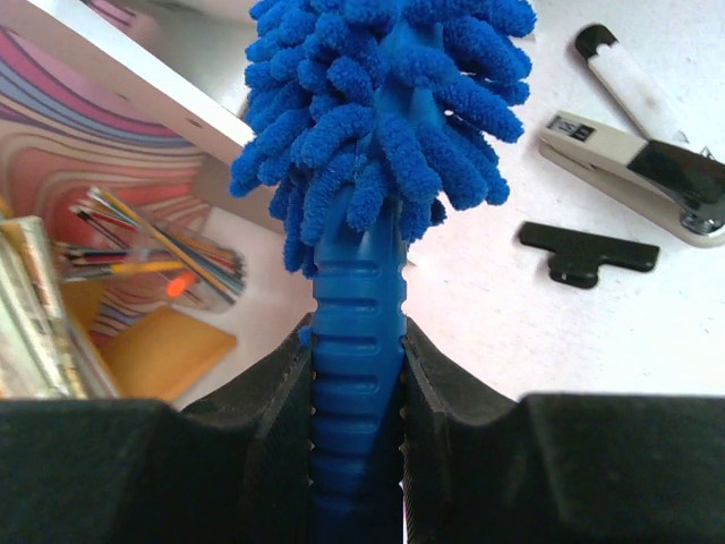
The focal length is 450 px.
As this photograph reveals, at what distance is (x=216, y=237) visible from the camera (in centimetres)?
58.4

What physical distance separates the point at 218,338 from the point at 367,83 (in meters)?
0.461

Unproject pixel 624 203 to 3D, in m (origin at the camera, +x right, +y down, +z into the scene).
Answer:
(0.204, -0.053, 0.343)

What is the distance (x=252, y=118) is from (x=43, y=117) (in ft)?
1.676

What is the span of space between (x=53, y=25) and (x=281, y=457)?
0.205 metres

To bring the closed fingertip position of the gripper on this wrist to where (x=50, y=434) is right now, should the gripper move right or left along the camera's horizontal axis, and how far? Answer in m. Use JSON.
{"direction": "left", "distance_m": 0.021}

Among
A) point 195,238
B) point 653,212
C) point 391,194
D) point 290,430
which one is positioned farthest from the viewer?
point 195,238

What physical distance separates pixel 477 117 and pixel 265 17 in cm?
6.4

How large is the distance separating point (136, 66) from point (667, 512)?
21.9cm

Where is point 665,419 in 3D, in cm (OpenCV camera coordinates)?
(2.3, 1.1, 3.4)

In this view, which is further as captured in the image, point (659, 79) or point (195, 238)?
point (195, 238)

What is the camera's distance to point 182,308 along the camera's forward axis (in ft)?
1.875

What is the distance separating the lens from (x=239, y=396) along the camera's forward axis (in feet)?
0.268

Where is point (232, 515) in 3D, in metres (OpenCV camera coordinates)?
(-0.016, 0.030, 0.054)

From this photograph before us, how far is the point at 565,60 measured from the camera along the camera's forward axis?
15.85 inches

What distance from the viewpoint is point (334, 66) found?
0.099m

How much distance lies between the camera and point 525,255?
14.68 inches

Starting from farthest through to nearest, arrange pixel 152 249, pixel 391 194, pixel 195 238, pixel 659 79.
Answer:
pixel 195 238 → pixel 152 249 → pixel 659 79 → pixel 391 194

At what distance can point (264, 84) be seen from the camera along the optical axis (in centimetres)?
11.8

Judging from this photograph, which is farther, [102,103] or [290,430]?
[102,103]

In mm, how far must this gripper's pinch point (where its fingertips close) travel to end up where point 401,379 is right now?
40

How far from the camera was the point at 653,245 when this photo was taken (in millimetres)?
326

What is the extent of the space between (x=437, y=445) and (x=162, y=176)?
623mm

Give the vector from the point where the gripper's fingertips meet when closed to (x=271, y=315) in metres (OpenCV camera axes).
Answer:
(-0.100, 0.031, 0.349)

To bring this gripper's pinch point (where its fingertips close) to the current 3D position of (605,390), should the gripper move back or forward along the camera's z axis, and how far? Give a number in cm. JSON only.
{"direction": "forward", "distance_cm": 16.7}

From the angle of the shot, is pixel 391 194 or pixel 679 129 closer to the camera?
pixel 391 194

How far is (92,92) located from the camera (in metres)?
0.519
